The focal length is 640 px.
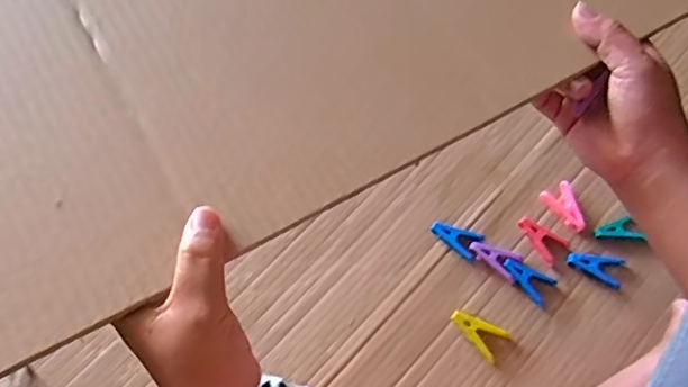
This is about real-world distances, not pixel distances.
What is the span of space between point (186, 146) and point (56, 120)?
7.3cm

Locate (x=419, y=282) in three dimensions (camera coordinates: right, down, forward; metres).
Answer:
(0.075, 0.089, 0.629)

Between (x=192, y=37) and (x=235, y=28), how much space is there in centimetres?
2.7

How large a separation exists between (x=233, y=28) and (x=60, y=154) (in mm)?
129

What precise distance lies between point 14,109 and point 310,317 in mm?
347

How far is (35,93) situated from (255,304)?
32.0cm

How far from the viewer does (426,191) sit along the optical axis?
66.4 centimetres

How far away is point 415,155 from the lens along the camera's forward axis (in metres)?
0.381

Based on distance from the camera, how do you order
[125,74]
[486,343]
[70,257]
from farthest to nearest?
1. [486,343]
2. [125,74]
3. [70,257]

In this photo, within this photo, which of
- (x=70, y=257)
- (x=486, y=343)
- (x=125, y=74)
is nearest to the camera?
(x=70, y=257)

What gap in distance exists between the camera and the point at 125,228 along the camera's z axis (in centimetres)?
34.3

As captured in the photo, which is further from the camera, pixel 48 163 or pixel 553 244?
pixel 553 244

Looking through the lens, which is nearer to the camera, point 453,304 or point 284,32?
point 284,32

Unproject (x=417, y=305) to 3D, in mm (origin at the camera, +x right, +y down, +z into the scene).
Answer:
(72, 109, 621)

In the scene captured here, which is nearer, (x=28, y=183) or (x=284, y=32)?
(x=28, y=183)

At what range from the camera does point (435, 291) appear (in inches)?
24.65

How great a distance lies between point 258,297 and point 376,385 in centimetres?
14.1

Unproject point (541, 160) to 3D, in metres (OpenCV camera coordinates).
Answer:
(0.205, -0.034, 0.660)

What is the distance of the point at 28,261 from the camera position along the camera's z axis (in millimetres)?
328

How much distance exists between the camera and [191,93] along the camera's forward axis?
379 mm

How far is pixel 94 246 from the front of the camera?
33.6 cm

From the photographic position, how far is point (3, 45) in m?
0.370

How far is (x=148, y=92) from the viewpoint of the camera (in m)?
0.374
